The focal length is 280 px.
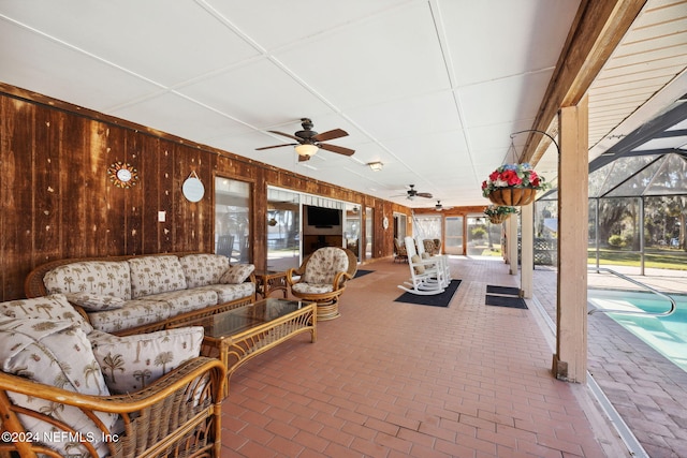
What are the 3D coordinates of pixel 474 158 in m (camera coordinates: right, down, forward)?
(2.30, -1.24, 4.83)

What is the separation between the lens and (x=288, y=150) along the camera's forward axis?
14.7 feet

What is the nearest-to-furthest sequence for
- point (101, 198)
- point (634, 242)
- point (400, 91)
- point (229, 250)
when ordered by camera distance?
point (400, 91)
point (101, 198)
point (229, 250)
point (634, 242)

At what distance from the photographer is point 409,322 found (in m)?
3.78

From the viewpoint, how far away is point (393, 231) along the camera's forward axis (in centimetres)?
1252

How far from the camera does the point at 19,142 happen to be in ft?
8.63

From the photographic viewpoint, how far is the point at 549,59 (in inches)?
80.0

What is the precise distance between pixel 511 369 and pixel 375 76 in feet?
9.30

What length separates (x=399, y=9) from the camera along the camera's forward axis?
1.61 m

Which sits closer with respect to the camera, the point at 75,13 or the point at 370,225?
the point at 75,13

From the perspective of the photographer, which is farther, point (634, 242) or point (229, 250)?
point (634, 242)

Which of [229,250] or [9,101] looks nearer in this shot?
[9,101]

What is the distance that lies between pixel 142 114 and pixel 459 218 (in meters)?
13.8

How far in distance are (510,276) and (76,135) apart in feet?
29.5

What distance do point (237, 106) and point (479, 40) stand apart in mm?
2272

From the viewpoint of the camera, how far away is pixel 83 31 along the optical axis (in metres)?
1.80

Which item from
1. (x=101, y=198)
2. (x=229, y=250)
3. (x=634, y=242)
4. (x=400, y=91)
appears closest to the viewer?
(x=400, y=91)

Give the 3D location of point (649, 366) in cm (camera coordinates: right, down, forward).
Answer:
(288, 129, 259)

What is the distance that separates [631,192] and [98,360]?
38.0 ft

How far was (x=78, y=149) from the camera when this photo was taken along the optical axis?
3031 mm

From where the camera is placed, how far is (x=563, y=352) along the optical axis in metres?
2.30

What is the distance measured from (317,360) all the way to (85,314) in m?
2.06

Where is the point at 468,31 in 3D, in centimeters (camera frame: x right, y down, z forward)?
(80, -127, 177)
